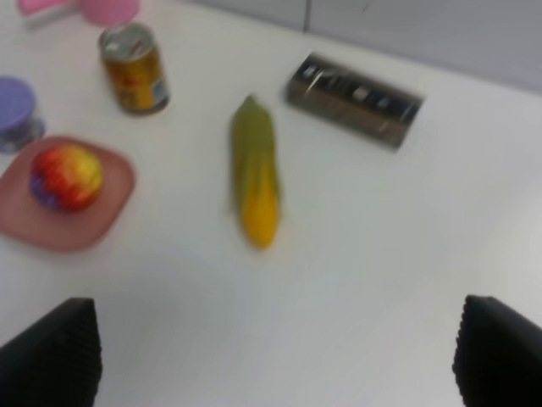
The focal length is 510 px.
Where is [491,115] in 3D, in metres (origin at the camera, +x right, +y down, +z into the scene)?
(0.258, -0.105, 0.598)

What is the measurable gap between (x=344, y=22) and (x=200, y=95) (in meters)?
0.210

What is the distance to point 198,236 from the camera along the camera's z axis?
497mm

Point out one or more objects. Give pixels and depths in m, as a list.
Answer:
- plate (114, 208): 0.519 m

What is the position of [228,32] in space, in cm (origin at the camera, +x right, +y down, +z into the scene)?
(-5.2, -22.3, 65.9)

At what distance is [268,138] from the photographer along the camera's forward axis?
52.0 cm

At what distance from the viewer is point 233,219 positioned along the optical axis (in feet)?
1.667

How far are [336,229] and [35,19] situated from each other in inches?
19.04

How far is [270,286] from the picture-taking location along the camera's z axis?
47.0 cm

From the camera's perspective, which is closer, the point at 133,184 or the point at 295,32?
the point at 133,184

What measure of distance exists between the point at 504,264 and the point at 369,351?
16.3 centimetres

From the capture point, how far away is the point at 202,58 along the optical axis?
632 millimetres

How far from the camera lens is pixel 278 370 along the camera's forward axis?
1.404ft

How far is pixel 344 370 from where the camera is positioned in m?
0.430

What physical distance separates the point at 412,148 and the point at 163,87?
283 mm

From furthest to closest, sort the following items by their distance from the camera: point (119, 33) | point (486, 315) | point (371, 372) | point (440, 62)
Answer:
point (440, 62), point (119, 33), point (371, 372), point (486, 315)

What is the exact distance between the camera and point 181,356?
0.436m

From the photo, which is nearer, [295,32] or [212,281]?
[212,281]
